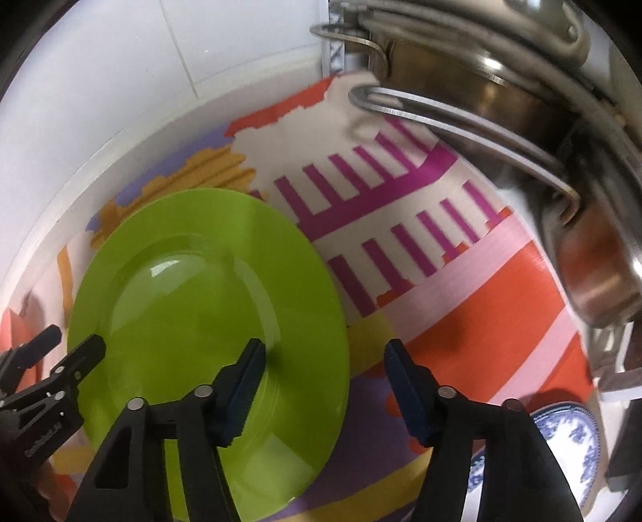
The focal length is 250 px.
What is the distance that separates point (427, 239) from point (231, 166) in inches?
6.13

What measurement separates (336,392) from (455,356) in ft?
0.228

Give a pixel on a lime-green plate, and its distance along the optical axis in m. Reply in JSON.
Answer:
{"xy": [200, 301], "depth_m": 0.134}

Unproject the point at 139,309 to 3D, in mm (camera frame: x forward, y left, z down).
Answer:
(133, 127, 22)

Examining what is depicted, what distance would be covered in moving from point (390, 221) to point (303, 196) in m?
0.060

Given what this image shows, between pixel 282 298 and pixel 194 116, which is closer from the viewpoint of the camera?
pixel 282 298

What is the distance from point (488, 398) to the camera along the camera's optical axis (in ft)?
0.348

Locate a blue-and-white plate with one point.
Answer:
(569, 434)

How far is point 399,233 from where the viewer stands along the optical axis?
0.146 meters

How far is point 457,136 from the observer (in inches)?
3.75

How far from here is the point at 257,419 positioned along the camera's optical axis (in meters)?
0.107

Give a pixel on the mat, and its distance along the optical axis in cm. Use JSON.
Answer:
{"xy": [461, 305], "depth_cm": 12.8}

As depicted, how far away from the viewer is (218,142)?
0.181 metres

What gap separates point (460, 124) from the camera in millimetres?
99

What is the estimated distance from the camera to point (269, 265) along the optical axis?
127 mm

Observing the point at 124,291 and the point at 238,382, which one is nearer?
the point at 238,382

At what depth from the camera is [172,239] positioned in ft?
0.465

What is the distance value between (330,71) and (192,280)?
0.744ft

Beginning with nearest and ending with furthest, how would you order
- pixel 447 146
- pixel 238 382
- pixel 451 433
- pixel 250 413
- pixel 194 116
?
pixel 451 433 → pixel 238 382 → pixel 250 413 → pixel 447 146 → pixel 194 116

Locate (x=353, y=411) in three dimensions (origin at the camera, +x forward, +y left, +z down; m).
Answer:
(0.111, -0.014, 0.068)
